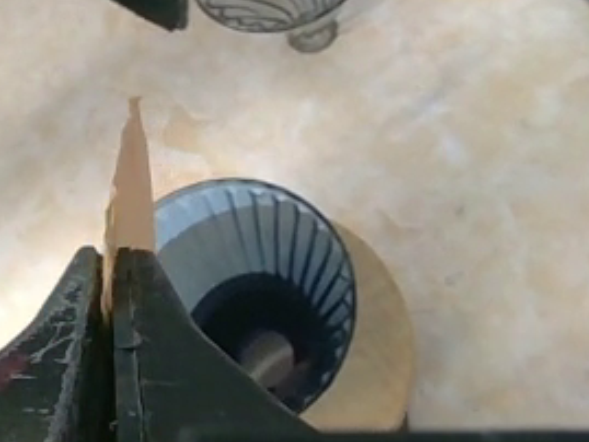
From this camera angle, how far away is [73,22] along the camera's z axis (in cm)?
65.3

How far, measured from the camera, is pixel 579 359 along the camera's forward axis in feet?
1.620

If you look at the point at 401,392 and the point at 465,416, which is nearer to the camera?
the point at 401,392

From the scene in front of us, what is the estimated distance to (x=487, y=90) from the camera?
561 mm

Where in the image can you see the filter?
[130, 176]

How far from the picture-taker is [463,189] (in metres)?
0.541

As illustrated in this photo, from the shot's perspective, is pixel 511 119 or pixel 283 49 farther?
pixel 283 49

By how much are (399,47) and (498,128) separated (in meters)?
0.081

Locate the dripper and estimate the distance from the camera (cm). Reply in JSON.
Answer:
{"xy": [268, 272], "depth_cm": 37.9}

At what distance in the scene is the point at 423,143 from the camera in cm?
55.7

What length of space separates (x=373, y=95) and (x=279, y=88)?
5.9 centimetres

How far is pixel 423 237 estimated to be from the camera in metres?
0.535

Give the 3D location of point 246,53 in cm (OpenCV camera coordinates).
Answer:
(-3.2, -10.9, 60.9)

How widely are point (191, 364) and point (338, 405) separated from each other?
0.247m

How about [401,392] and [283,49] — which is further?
[283,49]

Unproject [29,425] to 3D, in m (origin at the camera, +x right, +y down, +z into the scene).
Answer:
(-0.022, 0.017, 0.079)

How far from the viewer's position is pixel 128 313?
0.112 meters

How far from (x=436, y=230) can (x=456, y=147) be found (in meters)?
0.052

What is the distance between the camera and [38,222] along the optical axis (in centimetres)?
59.3
